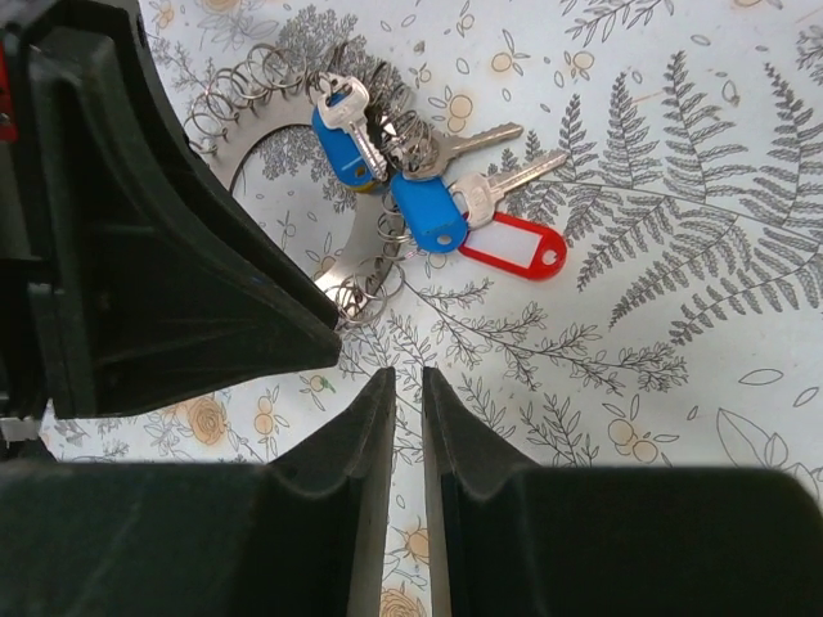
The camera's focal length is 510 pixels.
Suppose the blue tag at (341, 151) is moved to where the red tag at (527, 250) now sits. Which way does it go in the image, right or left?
right
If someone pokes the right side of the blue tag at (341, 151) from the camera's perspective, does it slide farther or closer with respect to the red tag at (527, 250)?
farther
